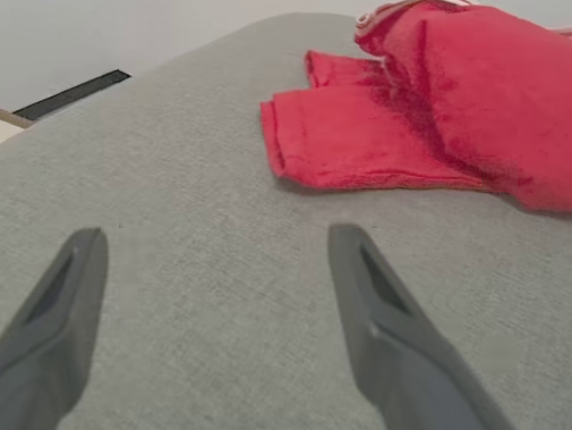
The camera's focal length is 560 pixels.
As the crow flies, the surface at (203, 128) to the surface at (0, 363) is 25.9cm.
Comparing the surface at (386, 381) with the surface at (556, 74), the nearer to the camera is the surface at (386, 381).
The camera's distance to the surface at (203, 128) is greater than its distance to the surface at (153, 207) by 4.7cm.
